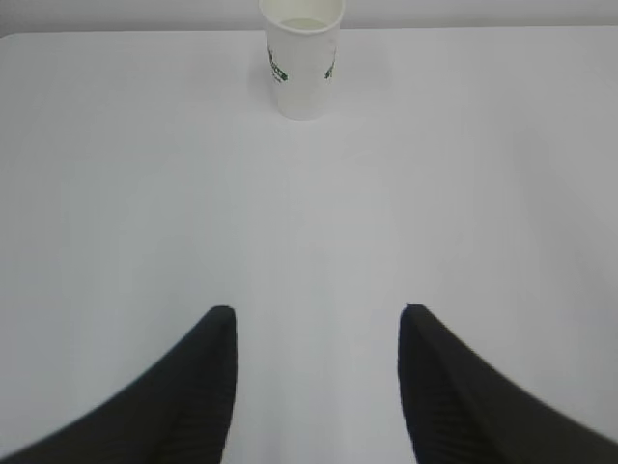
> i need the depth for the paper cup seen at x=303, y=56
44.6 centimetres
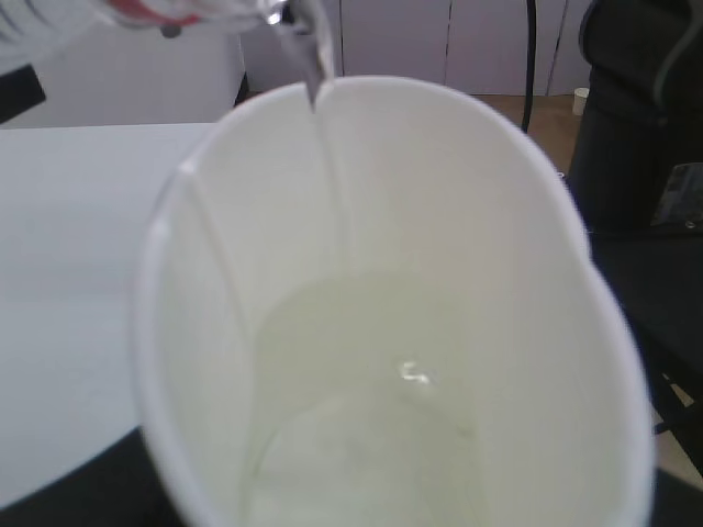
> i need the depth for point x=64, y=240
44.0 centimetres
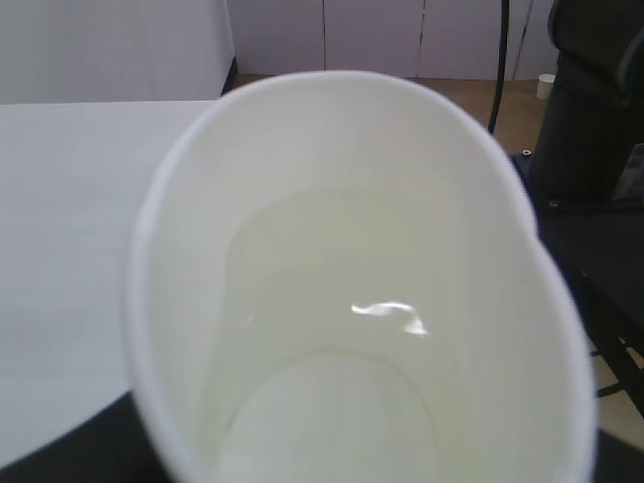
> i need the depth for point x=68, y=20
91.7 centimetres
